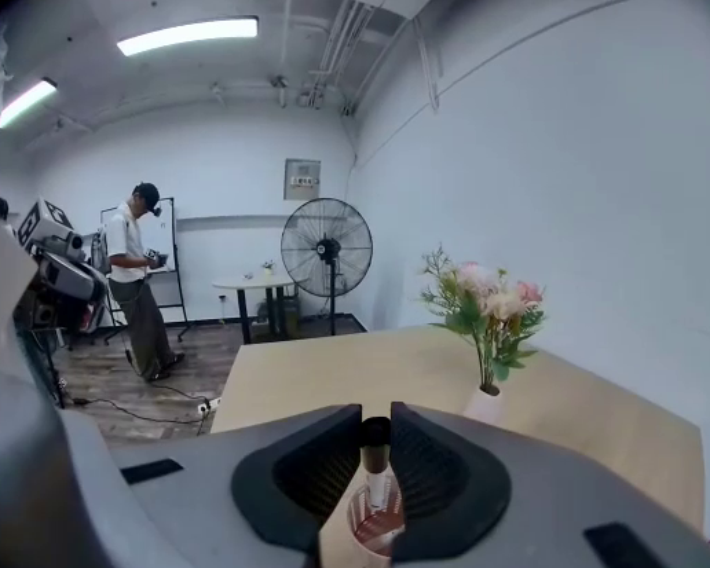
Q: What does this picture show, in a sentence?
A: A gripper holds a dark-topped cylindrical object above a wooden table with a vase of flowers, in a white-walled room where a person stands in the background.
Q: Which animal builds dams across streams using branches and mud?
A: The beaver.
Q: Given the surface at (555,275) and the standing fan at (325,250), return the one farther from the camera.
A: standing fan at (325,250)
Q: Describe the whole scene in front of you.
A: The room has white walls, a wood-look floor and bright ceiling lights, with a large light-wood table in the foreground holding a vase of pink and white flowers. Towards the back there is a big standing fan, a small round table and a whiteboard on a stand. A person in a white shirt and dark trousers stands on the left, near some bulky equipment.
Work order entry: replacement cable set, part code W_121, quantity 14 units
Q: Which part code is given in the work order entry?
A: The part code is W_121.
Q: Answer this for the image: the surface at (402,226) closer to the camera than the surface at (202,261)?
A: Yes.
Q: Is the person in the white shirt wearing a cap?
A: Yes, that person has a dark cap on.
